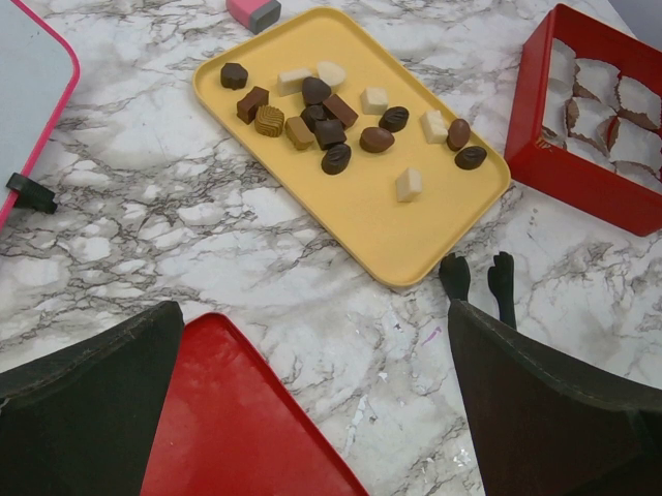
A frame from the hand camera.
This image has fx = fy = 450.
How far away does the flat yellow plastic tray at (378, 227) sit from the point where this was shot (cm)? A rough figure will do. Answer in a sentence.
Relative to the camera, the flat yellow plastic tray at (378, 227) sits at a depth of 44 centimetres.

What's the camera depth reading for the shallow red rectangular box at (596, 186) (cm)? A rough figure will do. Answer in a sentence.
From where the picture was taken, the shallow red rectangular box at (596, 186) is about 48 centimetres away.

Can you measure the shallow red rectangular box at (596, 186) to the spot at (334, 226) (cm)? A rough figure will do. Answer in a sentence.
The straight-line distance between the shallow red rectangular box at (596, 186) and the spot at (334, 226) is 29 centimetres.

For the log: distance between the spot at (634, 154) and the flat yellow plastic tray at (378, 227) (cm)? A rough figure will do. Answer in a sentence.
A string stretched from the spot at (634, 154) to the flat yellow plastic tray at (378, 227) would measure 37 centimetres.

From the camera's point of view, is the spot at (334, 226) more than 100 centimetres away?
no

